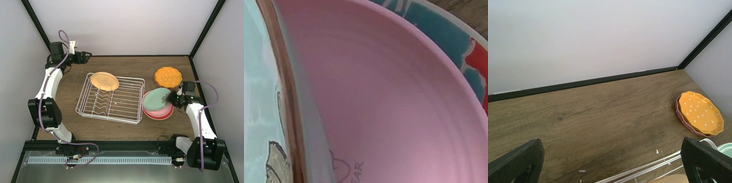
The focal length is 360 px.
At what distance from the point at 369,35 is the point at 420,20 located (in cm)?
2.5

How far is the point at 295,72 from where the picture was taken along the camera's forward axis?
83mm

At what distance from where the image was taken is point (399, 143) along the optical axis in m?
0.191

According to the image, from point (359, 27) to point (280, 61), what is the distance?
100mm

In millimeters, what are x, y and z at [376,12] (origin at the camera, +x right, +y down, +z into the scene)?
(5, -37, 169)

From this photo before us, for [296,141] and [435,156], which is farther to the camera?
[435,156]

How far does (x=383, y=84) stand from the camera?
187 millimetres

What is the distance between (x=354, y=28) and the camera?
18.0 cm

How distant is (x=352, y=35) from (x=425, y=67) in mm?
40

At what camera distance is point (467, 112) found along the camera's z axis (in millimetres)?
169

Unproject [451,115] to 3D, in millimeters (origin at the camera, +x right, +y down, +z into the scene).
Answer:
(40, 11, 176)

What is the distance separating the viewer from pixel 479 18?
0.603 feet

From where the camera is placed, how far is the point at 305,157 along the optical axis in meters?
0.076

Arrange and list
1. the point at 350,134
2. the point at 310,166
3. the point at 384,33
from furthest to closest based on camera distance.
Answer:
1. the point at 350,134
2. the point at 384,33
3. the point at 310,166

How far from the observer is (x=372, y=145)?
197 mm

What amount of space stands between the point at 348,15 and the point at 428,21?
38 millimetres

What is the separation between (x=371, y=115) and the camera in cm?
19.5

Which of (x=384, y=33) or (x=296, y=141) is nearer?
(x=296, y=141)

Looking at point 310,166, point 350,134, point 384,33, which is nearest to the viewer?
point 310,166

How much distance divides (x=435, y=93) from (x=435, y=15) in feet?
0.120

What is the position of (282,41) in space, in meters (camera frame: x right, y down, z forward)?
(-0.020, -0.012, 0.085)

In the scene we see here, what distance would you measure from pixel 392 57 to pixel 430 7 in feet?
0.097
